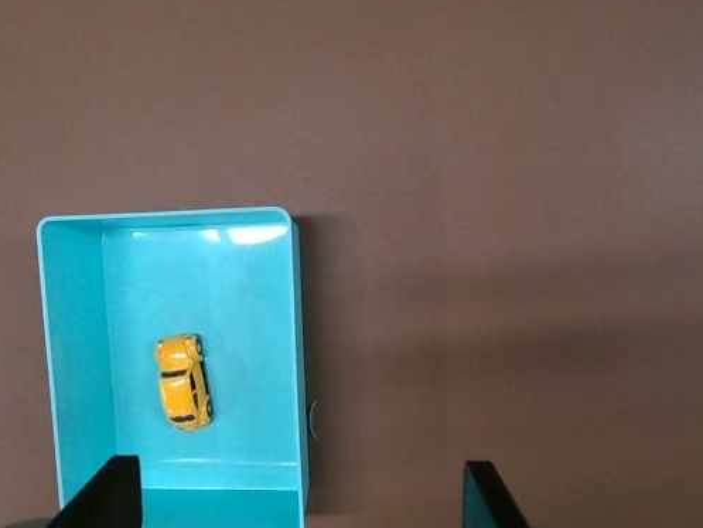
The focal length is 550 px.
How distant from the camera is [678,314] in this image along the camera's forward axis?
56.7 cm

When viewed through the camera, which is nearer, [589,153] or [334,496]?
[589,153]

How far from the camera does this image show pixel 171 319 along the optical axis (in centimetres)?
60.4

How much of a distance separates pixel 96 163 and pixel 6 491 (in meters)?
0.40

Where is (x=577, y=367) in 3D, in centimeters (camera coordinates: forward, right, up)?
(57.6, 23.8, -10.9)

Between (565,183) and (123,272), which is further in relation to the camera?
(123,272)

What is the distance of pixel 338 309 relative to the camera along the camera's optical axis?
0.59m

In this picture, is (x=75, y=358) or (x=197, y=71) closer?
(x=75, y=358)

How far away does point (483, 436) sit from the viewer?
0.59m

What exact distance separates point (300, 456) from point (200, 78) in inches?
15.85

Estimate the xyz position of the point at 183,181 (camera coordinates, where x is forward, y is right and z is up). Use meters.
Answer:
(0.593, -0.182, 0.089)

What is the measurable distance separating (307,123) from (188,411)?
32.8cm

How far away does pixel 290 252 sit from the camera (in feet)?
1.63

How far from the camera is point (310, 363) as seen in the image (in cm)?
59.5

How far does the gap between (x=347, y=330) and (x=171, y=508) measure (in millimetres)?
270

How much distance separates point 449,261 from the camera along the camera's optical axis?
22.80 inches

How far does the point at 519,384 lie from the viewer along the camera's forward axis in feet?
1.91

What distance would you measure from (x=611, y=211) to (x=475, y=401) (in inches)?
9.49

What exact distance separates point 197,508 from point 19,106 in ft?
1.58

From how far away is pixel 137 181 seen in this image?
596 mm

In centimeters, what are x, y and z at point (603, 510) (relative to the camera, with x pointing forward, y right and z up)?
(58.2, 27.1, -26.5)
